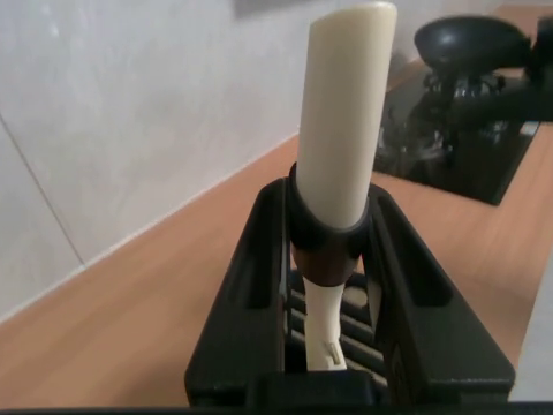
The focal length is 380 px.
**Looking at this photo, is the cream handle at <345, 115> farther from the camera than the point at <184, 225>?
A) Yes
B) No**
B) No

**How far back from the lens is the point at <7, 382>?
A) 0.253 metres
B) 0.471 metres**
B) 0.471 metres

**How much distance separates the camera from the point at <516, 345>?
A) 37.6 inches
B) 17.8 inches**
B) 17.8 inches

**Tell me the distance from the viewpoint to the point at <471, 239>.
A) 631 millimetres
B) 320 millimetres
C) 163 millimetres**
A) 631 millimetres

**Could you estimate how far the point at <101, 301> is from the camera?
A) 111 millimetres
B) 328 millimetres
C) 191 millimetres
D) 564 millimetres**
D) 564 millimetres

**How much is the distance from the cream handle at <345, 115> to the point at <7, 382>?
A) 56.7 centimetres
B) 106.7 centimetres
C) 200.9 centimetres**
A) 56.7 centimetres

